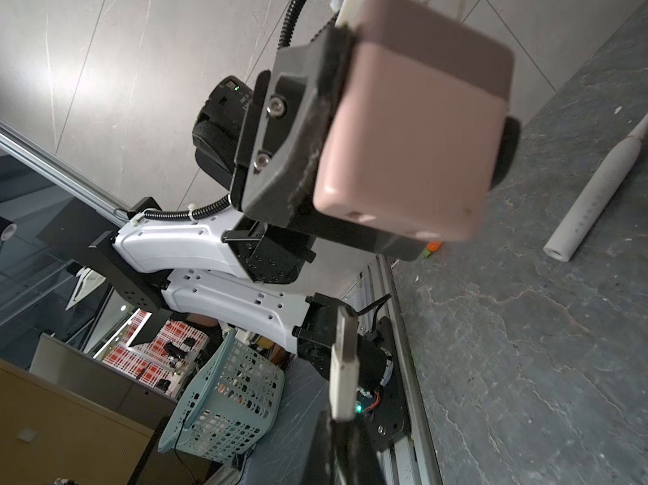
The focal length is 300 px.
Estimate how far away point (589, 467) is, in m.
0.207
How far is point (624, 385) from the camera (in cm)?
21.6
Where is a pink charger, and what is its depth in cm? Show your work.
Position in the image: (408, 158)
Opposite edges: (341, 99), (500, 141)
Size in the image = sqrt((500 - 341)^2 + (141 - 99)^2) = 164 px
Actual size ≈ 3.7 cm
Depth = focal length * actual size / size in the image = 300 * 3.7 / 164 = 6.8 cm
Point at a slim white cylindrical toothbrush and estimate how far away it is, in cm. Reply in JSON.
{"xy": [617, 163], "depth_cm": 29.9}
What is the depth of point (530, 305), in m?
0.312
